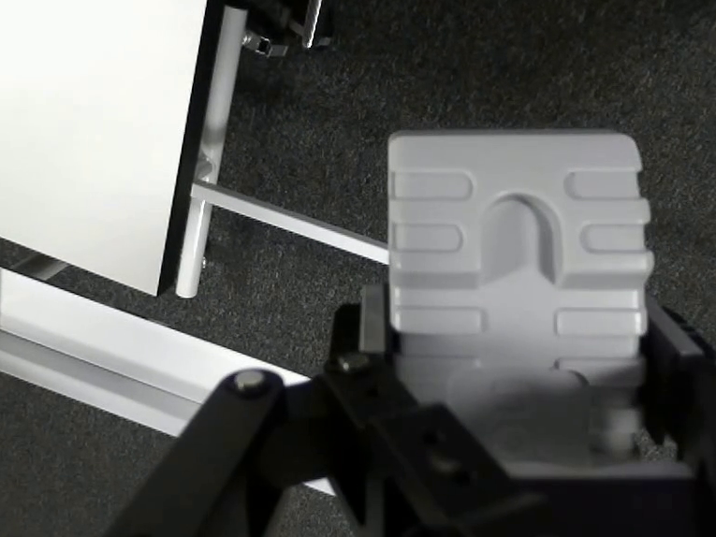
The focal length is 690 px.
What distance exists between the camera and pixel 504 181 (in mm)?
146

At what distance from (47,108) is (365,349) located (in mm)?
404

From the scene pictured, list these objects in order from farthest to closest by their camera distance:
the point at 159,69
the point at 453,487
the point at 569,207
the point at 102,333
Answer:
the point at 102,333 > the point at 159,69 > the point at 569,207 > the point at 453,487

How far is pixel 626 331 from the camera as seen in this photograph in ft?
0.473

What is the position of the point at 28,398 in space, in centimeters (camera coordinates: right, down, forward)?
(-83.9, 33.0, 179.6)

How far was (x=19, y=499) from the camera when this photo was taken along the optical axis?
197.3 cm

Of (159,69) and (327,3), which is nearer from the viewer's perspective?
(159,69)

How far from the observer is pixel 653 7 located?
3.552ft

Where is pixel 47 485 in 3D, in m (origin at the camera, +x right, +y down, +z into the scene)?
(-0.845, 0.590, 1.924)

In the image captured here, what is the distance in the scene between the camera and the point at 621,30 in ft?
3.641

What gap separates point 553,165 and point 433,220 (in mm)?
29

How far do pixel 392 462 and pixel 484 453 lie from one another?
0.013 meters

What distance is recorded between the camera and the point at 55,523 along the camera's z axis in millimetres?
1986

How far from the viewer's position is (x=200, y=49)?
1.393 ft

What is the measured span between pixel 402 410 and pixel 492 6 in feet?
3.810

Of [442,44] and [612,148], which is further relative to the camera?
[442,44]

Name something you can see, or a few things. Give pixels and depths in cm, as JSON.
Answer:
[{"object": "ribbed grey block", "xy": [518, 321], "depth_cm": 14.5}]

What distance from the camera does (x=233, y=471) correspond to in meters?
0.102
